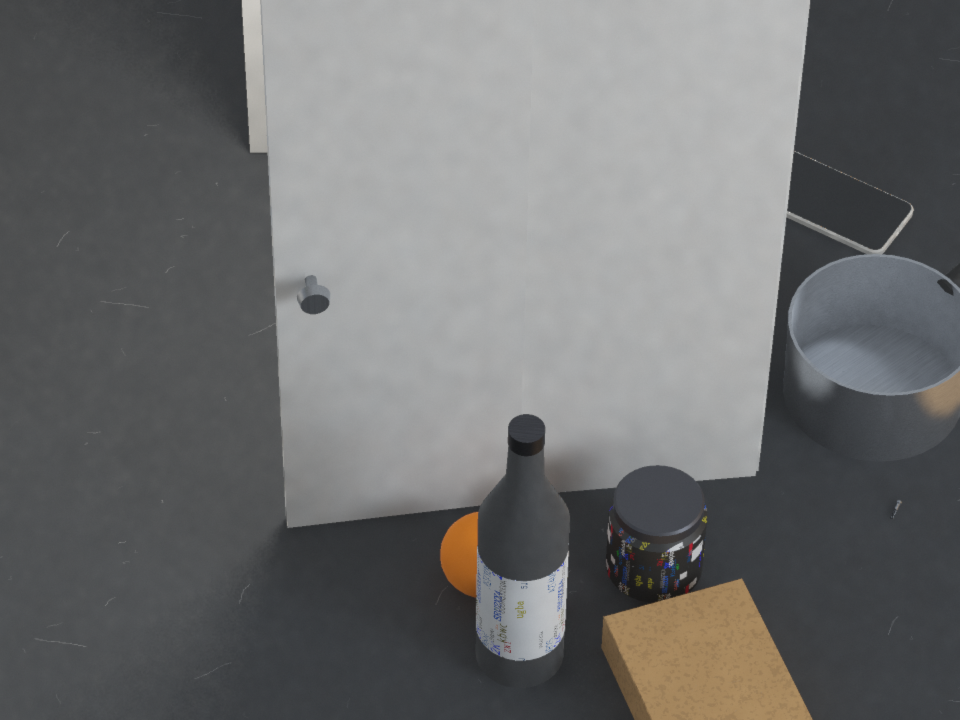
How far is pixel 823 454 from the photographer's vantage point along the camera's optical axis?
10.496 feet

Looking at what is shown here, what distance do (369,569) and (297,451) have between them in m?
0.13

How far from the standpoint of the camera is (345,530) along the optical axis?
10.289ft

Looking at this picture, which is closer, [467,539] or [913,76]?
[467,539]

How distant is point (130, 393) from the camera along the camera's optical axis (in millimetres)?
3238

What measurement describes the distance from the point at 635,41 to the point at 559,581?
47.3cm

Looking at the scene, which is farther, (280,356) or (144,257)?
(144,257)

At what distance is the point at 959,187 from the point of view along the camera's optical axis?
3.42 meters

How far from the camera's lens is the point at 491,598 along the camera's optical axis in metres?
2.95

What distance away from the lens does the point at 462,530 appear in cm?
305.4

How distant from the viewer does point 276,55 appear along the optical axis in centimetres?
269.8

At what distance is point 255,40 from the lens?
130.90 inches

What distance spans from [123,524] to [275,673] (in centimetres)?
21.5

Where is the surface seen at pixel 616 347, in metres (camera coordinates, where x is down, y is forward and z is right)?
(-0.011, 3.026, 0.117)

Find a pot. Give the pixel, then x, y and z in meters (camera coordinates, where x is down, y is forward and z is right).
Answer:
[875,357], at (-0.002, 3.271, 0.366)

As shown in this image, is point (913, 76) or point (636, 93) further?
point (913, 76)

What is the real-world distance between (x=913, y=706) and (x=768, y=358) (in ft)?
1.06

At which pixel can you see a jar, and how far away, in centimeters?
(656, 534), 301.4 centimeters

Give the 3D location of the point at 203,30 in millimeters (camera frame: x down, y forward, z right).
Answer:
(-331, 3554, -278)
